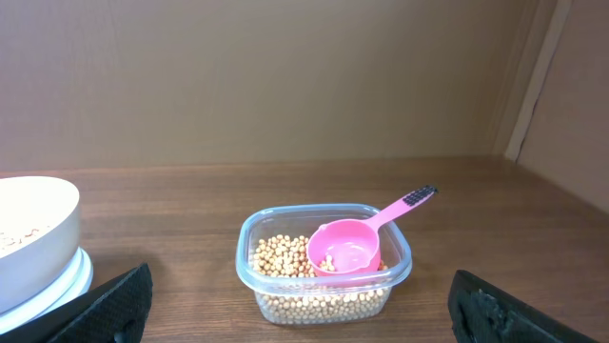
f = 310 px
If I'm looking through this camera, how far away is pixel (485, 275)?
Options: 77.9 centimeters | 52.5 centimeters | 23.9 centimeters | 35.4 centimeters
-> 35.4 centimeters
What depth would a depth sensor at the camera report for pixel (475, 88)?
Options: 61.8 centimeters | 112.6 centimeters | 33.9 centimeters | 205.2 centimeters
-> 61.8 centimeters
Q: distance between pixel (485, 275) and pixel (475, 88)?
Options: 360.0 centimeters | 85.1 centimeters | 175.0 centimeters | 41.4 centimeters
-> 41.4 centimeters
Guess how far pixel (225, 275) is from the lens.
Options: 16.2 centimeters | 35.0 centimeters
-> 35.0 centimeters
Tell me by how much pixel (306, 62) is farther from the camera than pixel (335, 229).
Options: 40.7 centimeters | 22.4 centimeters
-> 22.4 centimeters
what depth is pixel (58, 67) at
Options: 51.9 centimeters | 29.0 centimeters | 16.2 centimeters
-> 51.9 centimeters
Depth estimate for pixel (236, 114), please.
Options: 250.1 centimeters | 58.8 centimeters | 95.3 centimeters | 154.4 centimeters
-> 58.8 centimeters
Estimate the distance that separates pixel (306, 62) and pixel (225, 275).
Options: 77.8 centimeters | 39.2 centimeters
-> 39.2 centimeters
